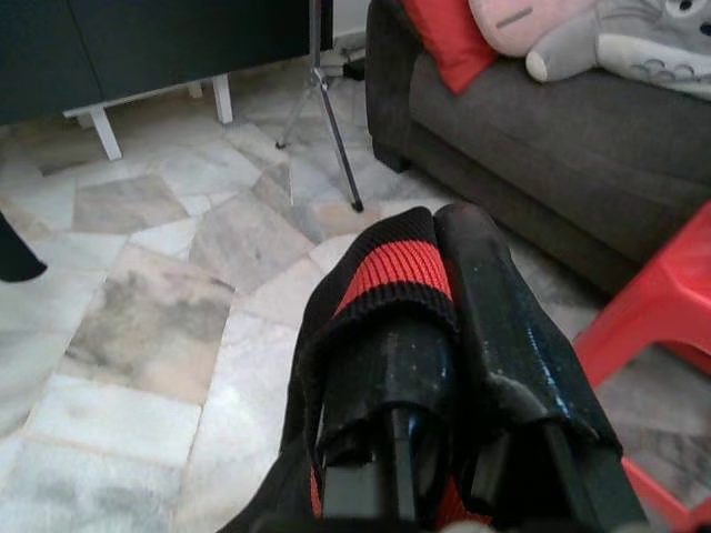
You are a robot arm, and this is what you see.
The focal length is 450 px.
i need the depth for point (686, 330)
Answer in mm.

About 532mm.

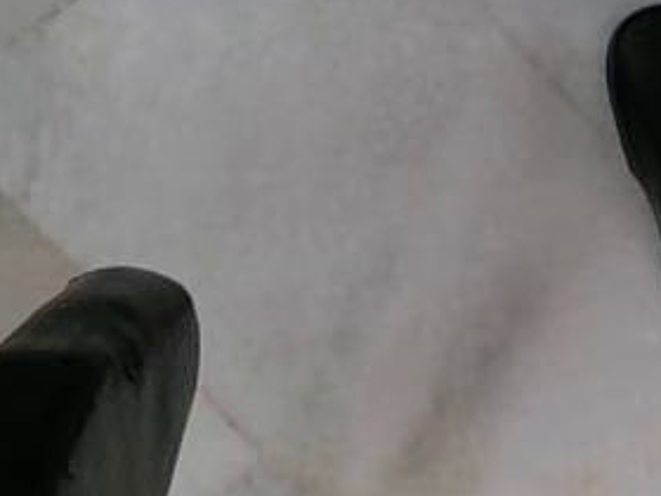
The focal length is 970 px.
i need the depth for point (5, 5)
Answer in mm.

About 639mm.

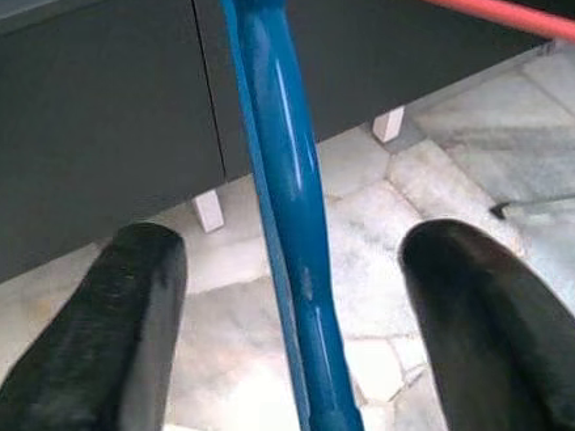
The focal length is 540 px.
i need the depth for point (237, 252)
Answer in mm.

About 906mm.

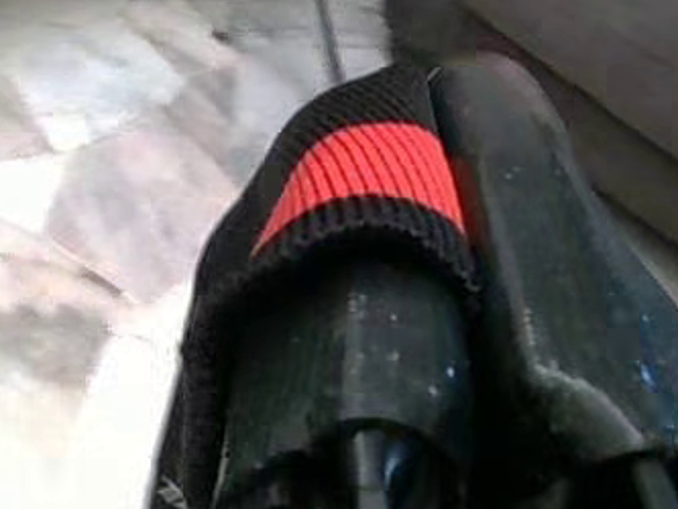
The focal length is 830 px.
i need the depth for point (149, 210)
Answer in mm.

About 1146mm.

